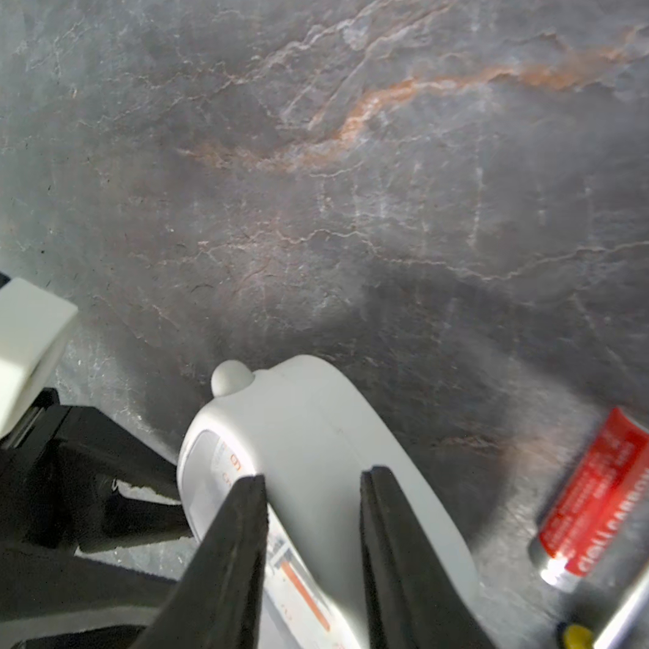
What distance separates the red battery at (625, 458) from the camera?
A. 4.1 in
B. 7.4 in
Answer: A
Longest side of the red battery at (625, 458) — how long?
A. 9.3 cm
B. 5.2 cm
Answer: B
